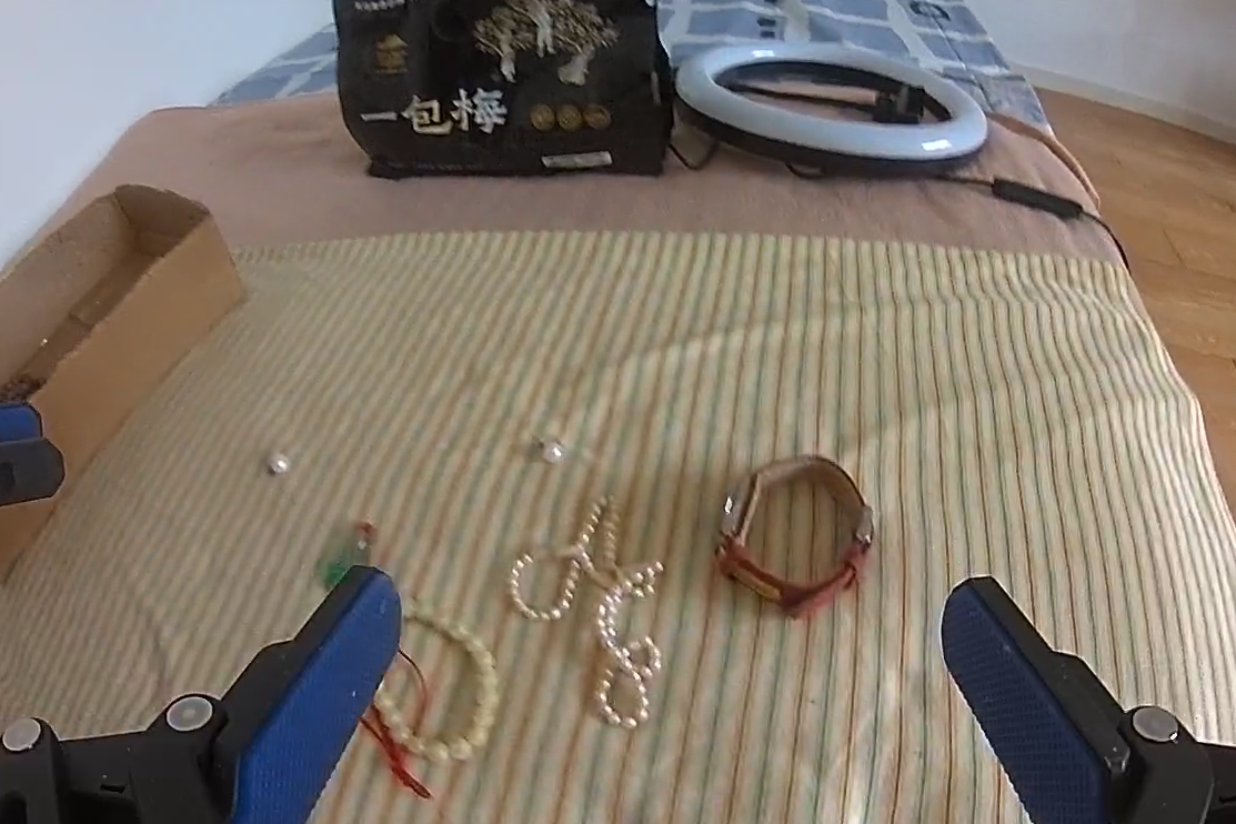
**Question:** Width across the brown-strap watch, please. No need to be exact.
**Answer:** ~5 cm.

